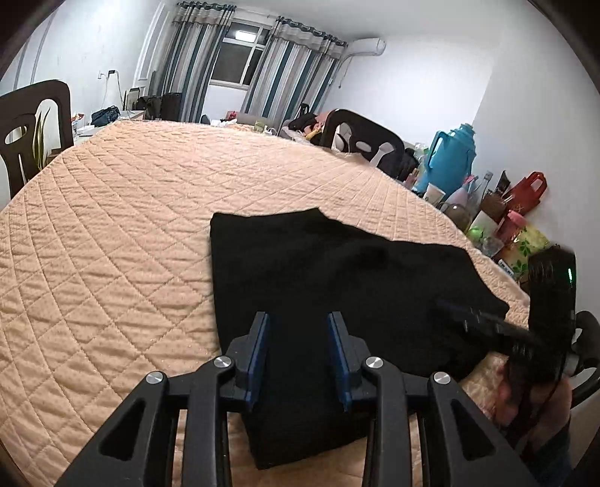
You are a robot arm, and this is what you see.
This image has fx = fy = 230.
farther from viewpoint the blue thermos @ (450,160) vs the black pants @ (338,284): The blue thermos.
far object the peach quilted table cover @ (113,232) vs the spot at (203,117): The spot at (203,117).
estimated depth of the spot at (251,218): 22 cm.
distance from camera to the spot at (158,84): 254 cm.
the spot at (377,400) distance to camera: 6 cm.
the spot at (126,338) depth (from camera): 10 cm.
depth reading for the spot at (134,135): 35 cm.
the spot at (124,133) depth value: 35 cm.
